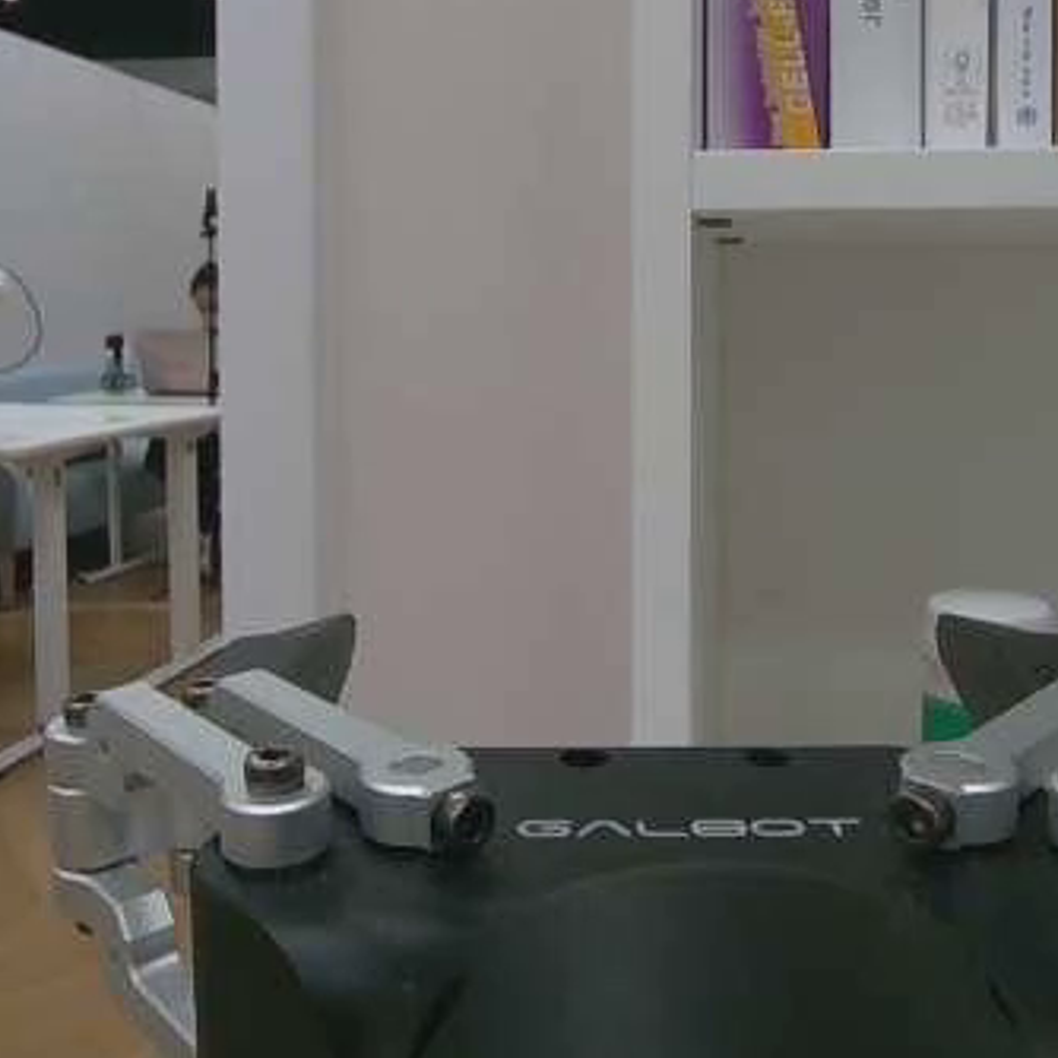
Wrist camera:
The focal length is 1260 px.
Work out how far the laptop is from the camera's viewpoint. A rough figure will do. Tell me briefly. Approximately 434cm.
